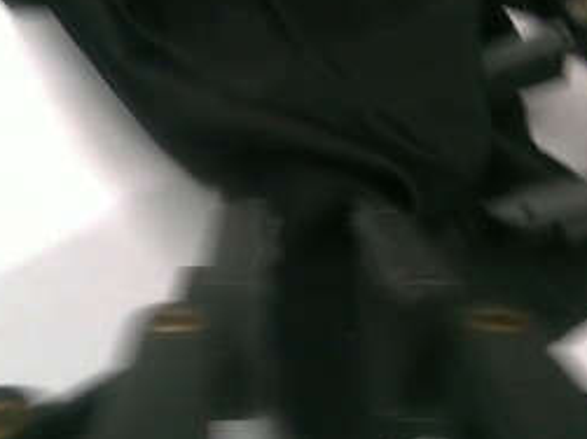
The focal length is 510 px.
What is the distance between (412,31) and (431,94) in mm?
24

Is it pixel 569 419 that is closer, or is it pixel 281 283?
pixel 569 419

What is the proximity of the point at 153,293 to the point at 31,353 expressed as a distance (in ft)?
0.10

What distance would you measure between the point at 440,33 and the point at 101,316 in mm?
141

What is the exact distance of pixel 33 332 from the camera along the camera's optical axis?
110 mm

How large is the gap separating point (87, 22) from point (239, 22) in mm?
48

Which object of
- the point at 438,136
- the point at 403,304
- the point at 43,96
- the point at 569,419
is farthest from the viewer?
the point at 438,136

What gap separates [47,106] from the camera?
133 mm

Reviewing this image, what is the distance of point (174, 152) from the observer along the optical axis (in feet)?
0.43

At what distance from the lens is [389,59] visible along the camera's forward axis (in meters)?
0.17

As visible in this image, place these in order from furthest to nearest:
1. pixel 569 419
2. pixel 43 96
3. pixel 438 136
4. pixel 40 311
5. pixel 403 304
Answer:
pixel 438 136 → pixel 43 96 → pixel 40 311 → pixel 403 304 → pixel 569 419

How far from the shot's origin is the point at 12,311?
0.11m

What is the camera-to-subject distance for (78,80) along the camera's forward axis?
0.14m

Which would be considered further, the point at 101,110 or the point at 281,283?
the point at 101,110

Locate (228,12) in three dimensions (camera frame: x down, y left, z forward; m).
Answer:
(-0.066, 0.021, 0.158)

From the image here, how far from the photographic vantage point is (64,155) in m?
0.13

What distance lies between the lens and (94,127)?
0.14 m

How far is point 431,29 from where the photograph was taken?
174 millimetres

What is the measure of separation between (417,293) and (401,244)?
0.62 inches

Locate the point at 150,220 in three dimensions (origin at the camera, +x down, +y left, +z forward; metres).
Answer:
(0.000, 0.038, 0.131)

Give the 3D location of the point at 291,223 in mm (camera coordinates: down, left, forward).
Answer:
(1, 1, 122)

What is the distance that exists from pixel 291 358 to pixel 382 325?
3.7 centimetres

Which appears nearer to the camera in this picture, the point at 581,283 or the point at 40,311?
the point at 40,311
